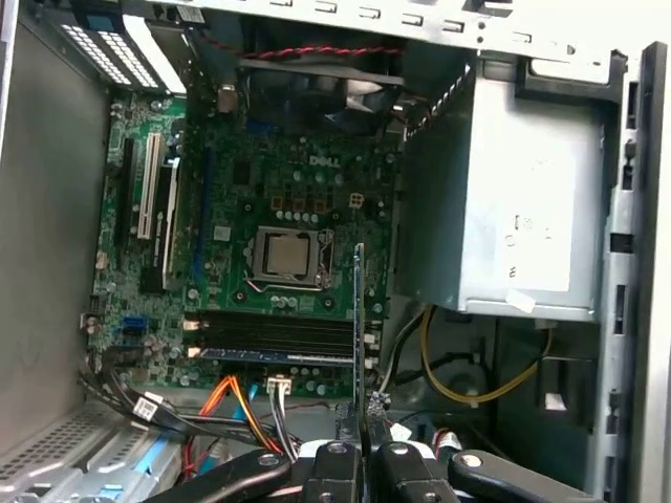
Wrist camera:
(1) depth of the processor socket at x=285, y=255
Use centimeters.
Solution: 35.0
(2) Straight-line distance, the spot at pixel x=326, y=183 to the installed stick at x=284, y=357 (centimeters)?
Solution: 15.1
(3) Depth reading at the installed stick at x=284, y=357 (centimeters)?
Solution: 33.5
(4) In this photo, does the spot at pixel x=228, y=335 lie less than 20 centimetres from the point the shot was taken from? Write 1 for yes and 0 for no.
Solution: 0
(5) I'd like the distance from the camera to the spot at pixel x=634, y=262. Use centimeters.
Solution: 22.2
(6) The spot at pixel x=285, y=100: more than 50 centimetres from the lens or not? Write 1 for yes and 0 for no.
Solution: 0
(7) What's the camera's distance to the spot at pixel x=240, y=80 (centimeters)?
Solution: 23.3
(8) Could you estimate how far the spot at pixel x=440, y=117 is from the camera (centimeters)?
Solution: 28.2
